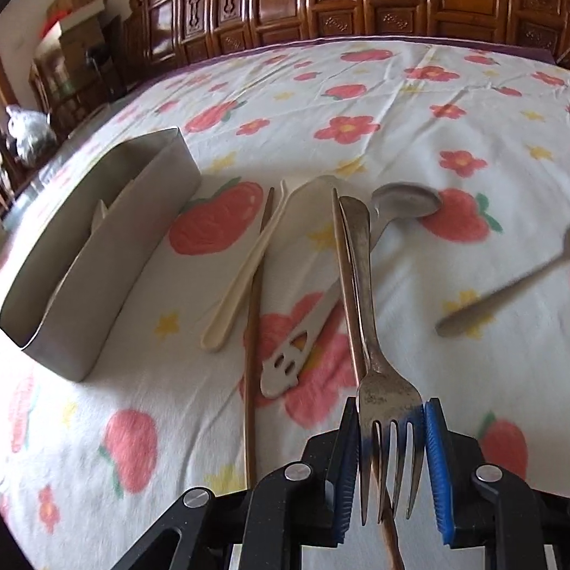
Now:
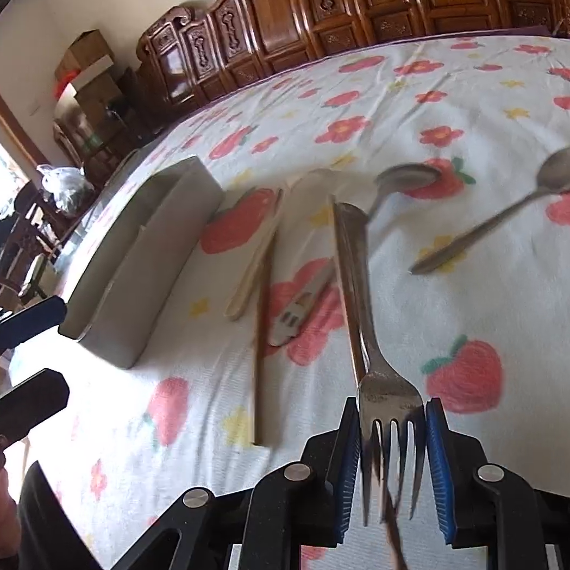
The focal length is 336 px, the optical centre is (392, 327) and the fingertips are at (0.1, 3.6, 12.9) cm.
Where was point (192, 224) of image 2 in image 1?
[162, 211]
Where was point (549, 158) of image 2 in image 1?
out of view
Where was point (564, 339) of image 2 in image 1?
out of view
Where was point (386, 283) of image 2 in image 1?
[406, 339]
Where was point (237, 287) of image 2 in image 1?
[218, 308]
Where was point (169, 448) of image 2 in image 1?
[136, 496]
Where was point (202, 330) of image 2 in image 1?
[172, 355]
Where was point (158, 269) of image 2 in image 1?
[119, 264]
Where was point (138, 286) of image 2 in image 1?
[95, 284]
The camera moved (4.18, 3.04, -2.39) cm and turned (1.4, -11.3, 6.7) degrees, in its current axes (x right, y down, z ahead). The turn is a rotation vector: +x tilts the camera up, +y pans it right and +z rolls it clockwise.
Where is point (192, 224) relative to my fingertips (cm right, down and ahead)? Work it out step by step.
Match in image 1: (162, 211)
Lens distortion: too large to triangulate
Depth ≈ 25.5 cm
Right of the camera ≈ -18.2 cm
Down from the camera ≈ -9.4 cm
Offset = (right, down, depth) - fingertips = (-18.2, -9.4, 25.5) - (0.1, 3.6, 12.9) = (-18.3, -13.0, 12.6) cm
Between the fingers? no
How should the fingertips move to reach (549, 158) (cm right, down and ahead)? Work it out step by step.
Match in image 1: out of view, so can't triangulate
Depth ≈ 18.3 cm
Right of the camera ≈ 10.3 cm
Down from the camera ≈ -11.1 cm
Offset = (right, down, depth) - fingertips = (10.3, -11.1, 18.3) - (0.1, 3.6, 12.9) = (10.2, -14.7, 5.4) cm
Between the fingers? no
